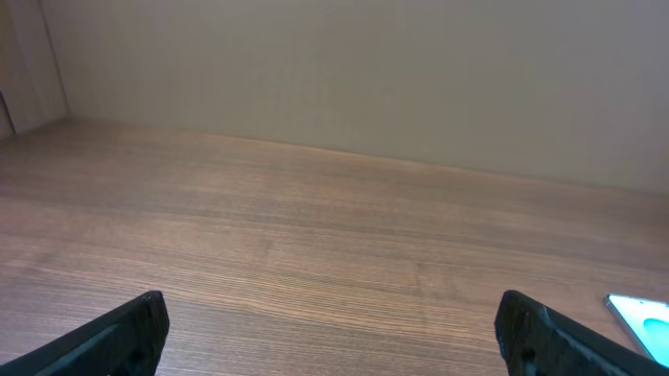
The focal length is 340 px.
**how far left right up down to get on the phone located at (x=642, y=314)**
right by 311 mm / down by 191 mm

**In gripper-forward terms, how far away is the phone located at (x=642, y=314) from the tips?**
178 mm

